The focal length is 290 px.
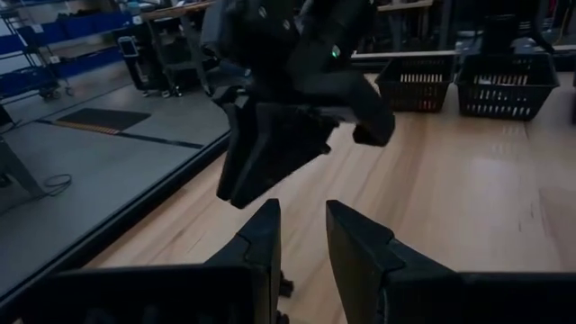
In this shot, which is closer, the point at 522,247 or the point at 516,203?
the point at 522,247

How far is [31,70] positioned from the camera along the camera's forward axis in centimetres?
401.6

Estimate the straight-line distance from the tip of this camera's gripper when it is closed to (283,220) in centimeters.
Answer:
19.6

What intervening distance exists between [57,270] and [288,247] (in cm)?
21.8

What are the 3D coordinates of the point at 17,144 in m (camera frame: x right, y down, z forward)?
(-2.940, -0.217, 3.114)

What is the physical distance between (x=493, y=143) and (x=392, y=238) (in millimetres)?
364

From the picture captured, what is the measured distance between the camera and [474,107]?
408mm

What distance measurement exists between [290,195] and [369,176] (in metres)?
0.096

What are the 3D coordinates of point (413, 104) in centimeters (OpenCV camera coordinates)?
(19.5, -9.4, 45.8)

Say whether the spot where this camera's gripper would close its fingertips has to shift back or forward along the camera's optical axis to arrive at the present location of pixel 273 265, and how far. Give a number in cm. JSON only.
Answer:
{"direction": "back", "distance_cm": 4.0}

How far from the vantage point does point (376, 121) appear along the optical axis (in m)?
0.161

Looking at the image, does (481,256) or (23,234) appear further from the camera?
(23,234)

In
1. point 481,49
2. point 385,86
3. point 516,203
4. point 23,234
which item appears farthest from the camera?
point 23,234

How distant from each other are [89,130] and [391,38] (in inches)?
129.30

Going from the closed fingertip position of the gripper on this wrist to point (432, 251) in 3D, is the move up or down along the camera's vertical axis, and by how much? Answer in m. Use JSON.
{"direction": "down", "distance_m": 0.053}

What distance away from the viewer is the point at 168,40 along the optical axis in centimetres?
345.6

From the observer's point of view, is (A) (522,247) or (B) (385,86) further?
(B) (385,86)

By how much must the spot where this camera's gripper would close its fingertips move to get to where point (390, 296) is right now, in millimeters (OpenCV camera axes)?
(12, 10, -46)

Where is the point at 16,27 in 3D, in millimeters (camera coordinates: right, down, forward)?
(-3589, -1801, 3804)

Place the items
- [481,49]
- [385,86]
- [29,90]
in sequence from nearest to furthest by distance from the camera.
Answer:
1. [385,86]
2. [481,49]
3. [29,90]

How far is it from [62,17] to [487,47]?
5293 mm

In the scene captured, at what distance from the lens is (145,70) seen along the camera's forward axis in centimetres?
367.9

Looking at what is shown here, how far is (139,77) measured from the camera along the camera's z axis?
12.526 feet

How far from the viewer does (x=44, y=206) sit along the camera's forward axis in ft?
6.472

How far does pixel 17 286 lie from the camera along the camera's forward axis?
10.10 inches

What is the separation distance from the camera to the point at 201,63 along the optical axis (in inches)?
133.89

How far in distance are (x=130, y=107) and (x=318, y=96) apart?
159.42 inches
